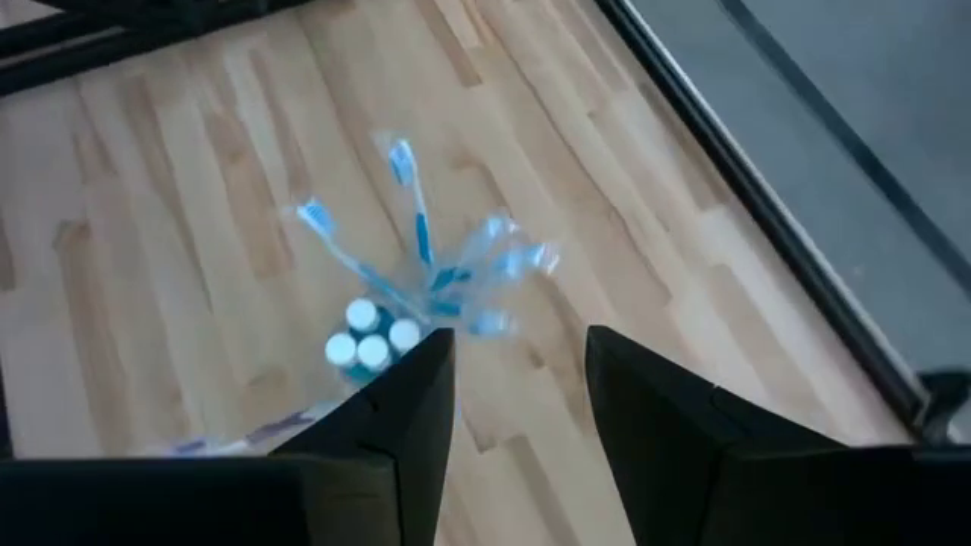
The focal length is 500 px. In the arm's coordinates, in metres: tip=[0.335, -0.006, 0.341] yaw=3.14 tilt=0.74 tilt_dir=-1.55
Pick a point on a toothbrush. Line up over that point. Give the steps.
Toothbrush: at (410, 166)
Where the gripper would land: (504, 440)
Offset right in the image ≈ -0.096 m
Offset up in the image ≈ 0.278 m
Image right, in the arm's axes = (cos(yaw), sin(yaw)) = (cos(3.14), sin(3.14)) = (-1.000, 0.002)
Image up, in the arm's axes = (-sin(yaw), cos(yaw)) = (-0.002, -1.000)
Move = offset right × image right + offset up × image up = -0.096 × (-1.000, 0.002) + 0.278 × (-0.002, -1.000) = (0.095, -0.278) m
Goal = tip + move = (0.335, -0.006) + (0.095, -0.278) = (0.430, -0.284) m
Length of the move = √(0.095² + (-0.278)²) = 0.294 m
Lined up to begin with (within 0.02 m)? 0.294 ≥ 0.02, so no
